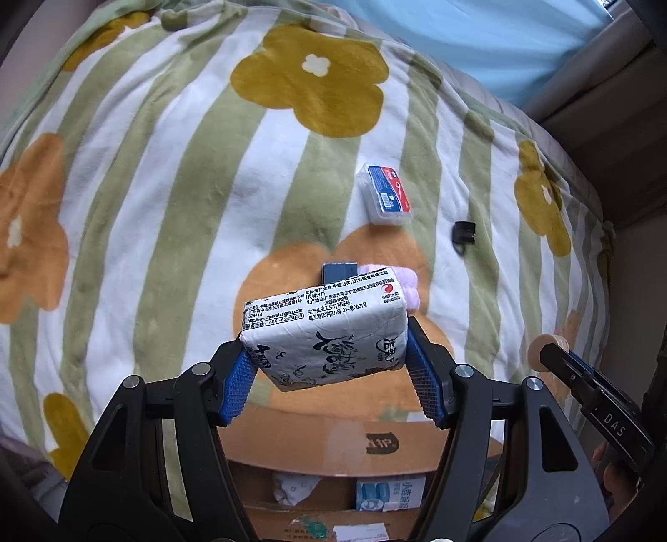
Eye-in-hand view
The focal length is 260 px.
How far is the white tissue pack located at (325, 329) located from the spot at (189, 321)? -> About 23.4 centimetres
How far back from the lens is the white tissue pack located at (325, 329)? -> About 8.7 centimetres
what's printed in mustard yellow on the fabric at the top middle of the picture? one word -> flower
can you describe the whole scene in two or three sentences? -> a gripper with black arms and blue pads is holding a white pack with black writing above an open cardboard box. behind it is a bed cover with green and white stripes and big orange and mustard flowers, with a few small items lying on it. some light blue fabric shows at the top and a dark curtain-like cloth hangs at the upper right.
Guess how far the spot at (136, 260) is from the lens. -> About 24.1 centimetres
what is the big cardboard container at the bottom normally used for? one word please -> storage
